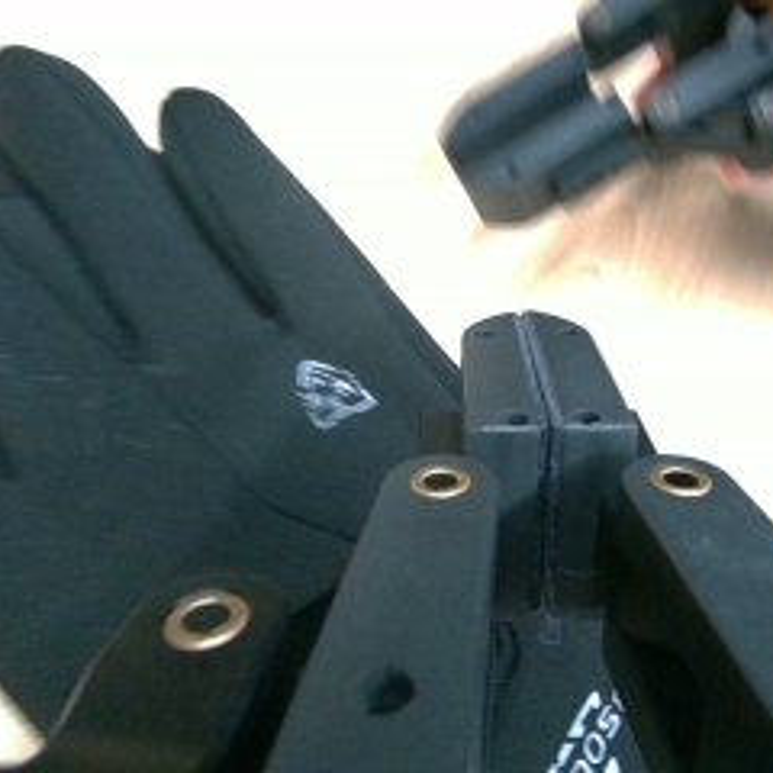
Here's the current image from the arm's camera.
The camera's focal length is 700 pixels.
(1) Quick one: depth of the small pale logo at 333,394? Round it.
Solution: Roughly 17 cm from the viewpoint.
